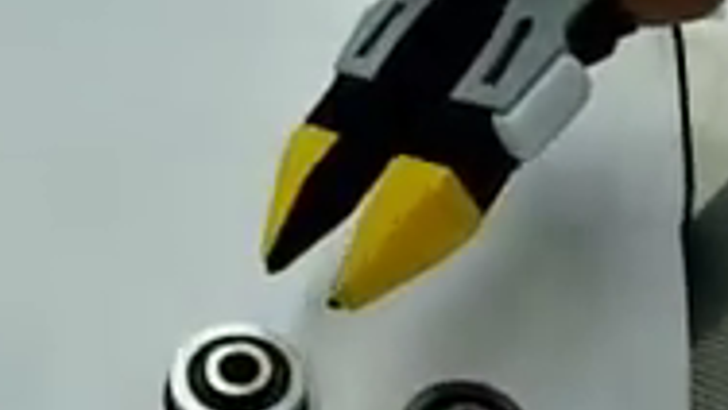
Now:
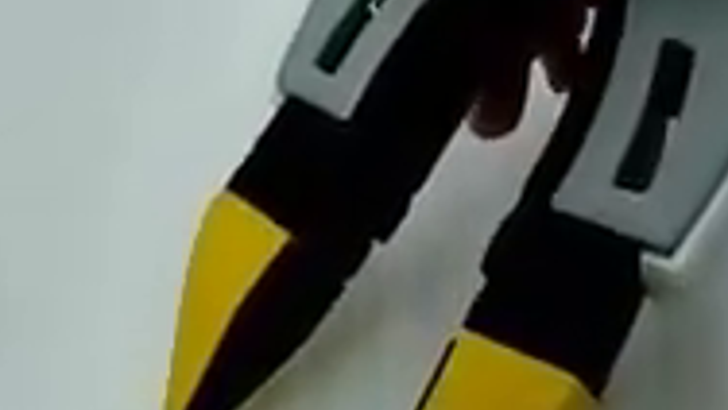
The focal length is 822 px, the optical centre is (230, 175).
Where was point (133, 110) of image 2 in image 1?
[219, 139]
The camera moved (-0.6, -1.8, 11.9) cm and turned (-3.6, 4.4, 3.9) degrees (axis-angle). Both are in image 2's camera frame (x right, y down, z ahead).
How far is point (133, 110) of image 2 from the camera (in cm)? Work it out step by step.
In image 1: (219, 139)
Lens distortion: small
Without the rotation = (219, 139) rotated by (3.6, -4.4, -3.9) degrees = (151, 90)
Disparity in y = 90 - 110 = -20 px
Pixels from centre = 90 - 175 = -85 px
Depth = (focal length * move down - pixels from centre * move ahead) / disparity = (822 * (-1.8) - (-85) * 11.9) / (-20) = (-1479.6 - (-1011.5)) / (-20) = -468.1 / (-20) = 23.4 cm
